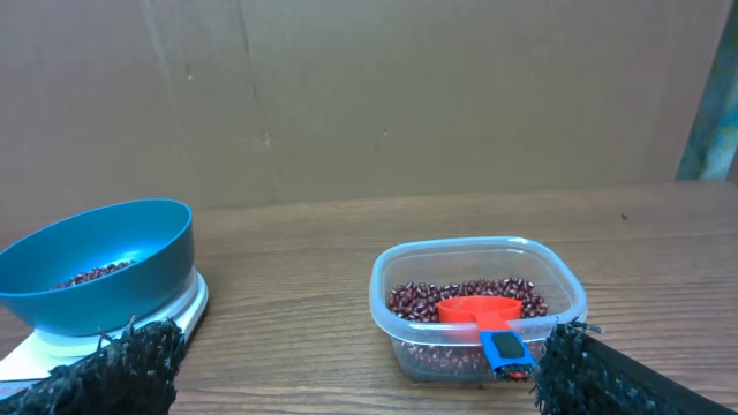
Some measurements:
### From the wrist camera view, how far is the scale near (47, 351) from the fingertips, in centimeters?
The scale near (47, 351) is 37.4cm away.

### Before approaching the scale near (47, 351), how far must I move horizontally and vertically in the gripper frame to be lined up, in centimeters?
Shift 28.0cm left and 18.0cm down.

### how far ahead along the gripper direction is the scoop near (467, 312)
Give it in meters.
Roughly 0.145m.

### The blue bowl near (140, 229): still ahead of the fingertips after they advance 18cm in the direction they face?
Yes

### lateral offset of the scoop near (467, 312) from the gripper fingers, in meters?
My estimate is 0.073m right.

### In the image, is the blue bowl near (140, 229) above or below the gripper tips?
The blue bowl near (140, 229) appears above the gripper tips in the image.

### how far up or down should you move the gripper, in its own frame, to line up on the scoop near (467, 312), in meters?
It's 0.113m down.

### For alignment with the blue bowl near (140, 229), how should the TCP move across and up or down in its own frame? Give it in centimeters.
Move 26.3cm left and 13.3cm down.

